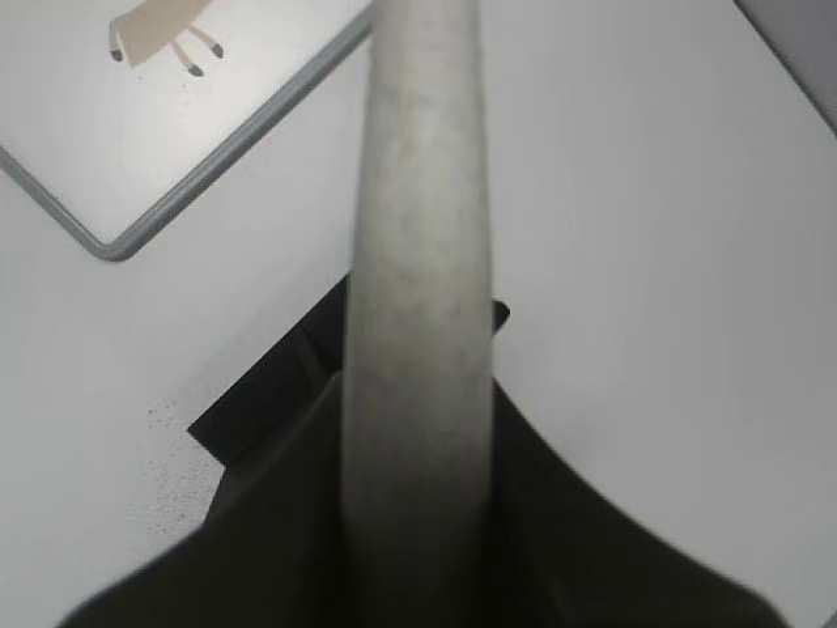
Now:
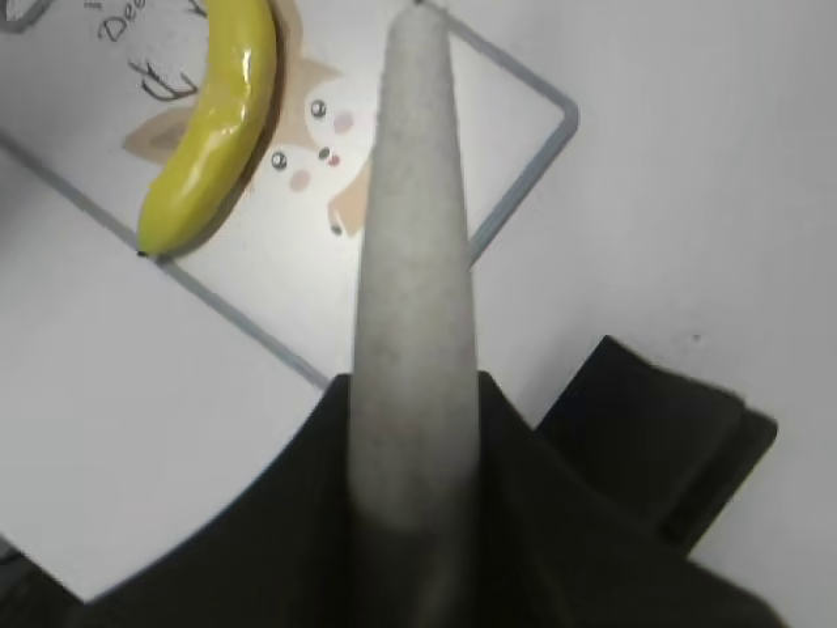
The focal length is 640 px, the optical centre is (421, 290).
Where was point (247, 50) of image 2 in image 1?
out of view
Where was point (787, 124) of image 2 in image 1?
[594, 58]
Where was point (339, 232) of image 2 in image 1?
[123, 59]
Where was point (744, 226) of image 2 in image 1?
[539, 147]
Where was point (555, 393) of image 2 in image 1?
[336, 277]
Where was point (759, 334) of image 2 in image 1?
[532, 250]
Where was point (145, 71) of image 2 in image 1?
out of view
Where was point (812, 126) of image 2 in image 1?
[615, 64]
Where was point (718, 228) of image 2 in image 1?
[516, 143]
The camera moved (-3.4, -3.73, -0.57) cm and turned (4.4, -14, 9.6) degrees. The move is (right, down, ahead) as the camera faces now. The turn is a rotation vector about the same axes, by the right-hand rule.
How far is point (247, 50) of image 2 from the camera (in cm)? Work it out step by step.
In image 1: out of view, so can't triangulate
Estimated depth ≈ 34.3 cm
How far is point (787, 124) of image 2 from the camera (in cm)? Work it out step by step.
In image 1: (594, 58)
Lens distortion: small
Corrected for the turn = (594, 58) rotated by (-4.4, 14, -9.6) degrees = (727, 53)
Shift in y = 53 - 124 = -71 px
Pixels from centre = 53 - 290 = -237 px
Depth = (focal length · move down - pixels from centre · move ahead) / shift = (640 · (-3.73) - (-237) · (-0.57)) / (-71) = (-2387.2 - 135.09) / (-71) = -2522.29 / (-71) = 35.5 cm
